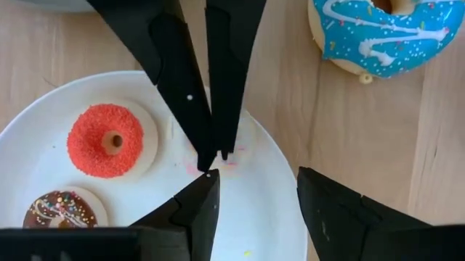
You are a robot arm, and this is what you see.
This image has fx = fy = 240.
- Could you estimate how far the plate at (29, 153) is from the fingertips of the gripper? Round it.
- 6 inches
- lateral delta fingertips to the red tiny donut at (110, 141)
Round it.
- 3 inches left
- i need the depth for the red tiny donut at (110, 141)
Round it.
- 5 inches
